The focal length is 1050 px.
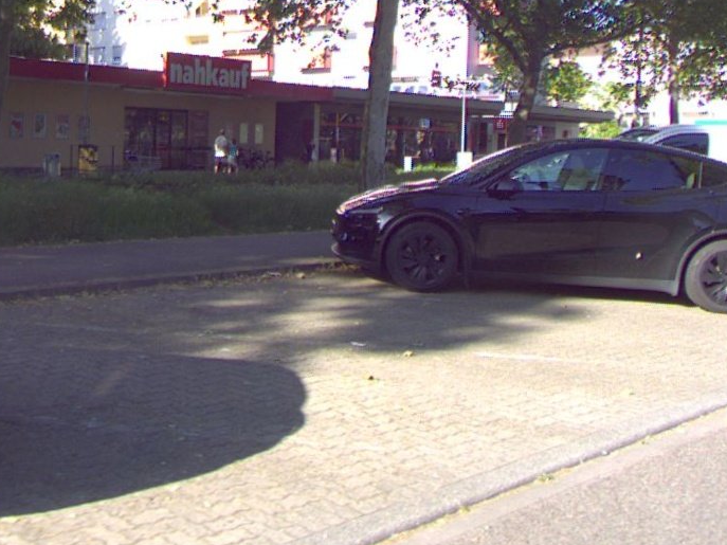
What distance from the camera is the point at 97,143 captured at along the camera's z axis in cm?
3813

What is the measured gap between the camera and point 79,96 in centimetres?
3725

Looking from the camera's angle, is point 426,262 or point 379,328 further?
point 426,262

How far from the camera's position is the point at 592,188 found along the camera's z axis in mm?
11427

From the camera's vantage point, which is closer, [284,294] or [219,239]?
[284,294]

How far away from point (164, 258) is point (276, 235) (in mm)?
3109

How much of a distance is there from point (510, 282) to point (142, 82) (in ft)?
92.9

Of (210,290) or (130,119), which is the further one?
(130,119)

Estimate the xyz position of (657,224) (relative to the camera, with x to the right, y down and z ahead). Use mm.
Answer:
(2784, -492, 11434)

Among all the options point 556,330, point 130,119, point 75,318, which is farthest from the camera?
point 130,119

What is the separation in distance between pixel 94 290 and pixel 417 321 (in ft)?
9.22

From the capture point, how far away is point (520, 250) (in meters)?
11.4

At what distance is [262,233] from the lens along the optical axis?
14.3 meters

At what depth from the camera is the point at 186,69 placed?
38.8 metres

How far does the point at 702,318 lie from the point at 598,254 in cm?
124

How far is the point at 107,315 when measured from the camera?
8.29m

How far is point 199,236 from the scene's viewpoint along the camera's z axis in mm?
13331

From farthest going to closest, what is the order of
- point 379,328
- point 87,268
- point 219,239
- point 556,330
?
point 219,239, point 87,268, point 556,330, point 379,328

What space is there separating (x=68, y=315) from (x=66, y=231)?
480 centimetres

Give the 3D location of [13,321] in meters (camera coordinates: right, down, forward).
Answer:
(-2.61, 0.39, 7.70)

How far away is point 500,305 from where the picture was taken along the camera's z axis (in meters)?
10.4

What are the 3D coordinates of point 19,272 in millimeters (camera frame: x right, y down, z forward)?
(-3102, 40, 9296)

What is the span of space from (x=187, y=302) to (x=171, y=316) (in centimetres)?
69
